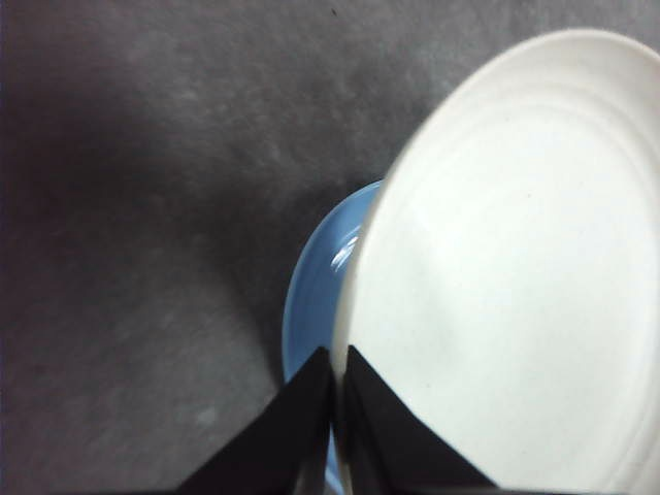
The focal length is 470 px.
Determine the additional camera distance of pixel 109,470 over pixel 431,177. [metres] Round it. -> 0.08
Say whether pixel 367,266 is located less than 0.3 m from the camera that shot this. (yes/no) -> yes
Tell me the distance between the camera and pixel 295,119. [metres] Round it. -> 0.30
In this picture, how far from the camera is pixel 644,357? [metres] Round it. -> 0.21
How far from the camera would you say pixel 584,194 is? [metres] Round it. -> 0.18
Distance from pixel 584,194 to pixel 567,360? [metres] Round it. -> 0.07
Distance of pixel 567,360 from the lens? [metres] Round it. -> 0.19
Could you tell me how far apart pixel 109,470 and pixel 367,266 really are? [metres] Round it. -> 0.17
